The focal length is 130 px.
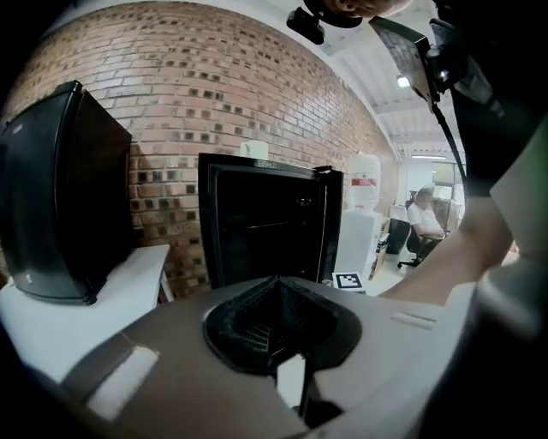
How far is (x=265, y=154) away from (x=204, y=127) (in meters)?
0.365

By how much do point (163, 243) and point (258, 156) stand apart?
1.867 feet

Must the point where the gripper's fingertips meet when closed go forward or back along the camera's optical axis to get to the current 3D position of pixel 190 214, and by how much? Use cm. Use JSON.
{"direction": "forward", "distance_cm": 42.8}

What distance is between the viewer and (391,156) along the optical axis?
280.9 centimetres

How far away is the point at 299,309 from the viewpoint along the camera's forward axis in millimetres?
80

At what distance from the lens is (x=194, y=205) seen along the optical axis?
54.2cm

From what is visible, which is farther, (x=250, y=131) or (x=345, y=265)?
(x=345, y=265)

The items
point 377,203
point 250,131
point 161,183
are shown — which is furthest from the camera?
point 377,203

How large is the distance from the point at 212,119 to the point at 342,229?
3.823 feet

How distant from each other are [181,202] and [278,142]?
63.0 centimetres

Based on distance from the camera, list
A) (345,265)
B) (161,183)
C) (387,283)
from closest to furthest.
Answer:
(161,183), (345,265), (387,283)

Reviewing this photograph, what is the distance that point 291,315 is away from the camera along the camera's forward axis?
0.283ft

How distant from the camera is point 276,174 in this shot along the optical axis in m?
0.308

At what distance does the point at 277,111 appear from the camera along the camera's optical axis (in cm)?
68.4

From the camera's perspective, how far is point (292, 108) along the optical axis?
0.739 meters

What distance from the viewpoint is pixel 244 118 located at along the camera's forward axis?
1.927ft

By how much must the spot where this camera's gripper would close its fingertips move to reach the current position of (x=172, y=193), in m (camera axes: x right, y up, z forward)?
(-0.462, 0.155, 0.366)

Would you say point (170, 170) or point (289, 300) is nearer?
point (289, 300)

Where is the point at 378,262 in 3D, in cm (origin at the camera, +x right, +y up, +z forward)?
(133.7, -60.4, 137.9)

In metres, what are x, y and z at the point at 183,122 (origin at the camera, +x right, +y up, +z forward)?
(-0.417, 0.426, 0.433)

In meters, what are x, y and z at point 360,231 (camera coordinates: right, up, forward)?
(0.663, -0.115, 0.908)

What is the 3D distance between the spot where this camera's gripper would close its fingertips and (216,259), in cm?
20.8

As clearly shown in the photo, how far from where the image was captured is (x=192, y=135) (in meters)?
0.471

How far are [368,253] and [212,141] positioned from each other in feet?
4.187

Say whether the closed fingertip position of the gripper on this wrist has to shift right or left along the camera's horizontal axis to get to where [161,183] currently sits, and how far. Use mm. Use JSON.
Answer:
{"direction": "left", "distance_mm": 500}

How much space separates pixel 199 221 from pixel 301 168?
1.690 feet
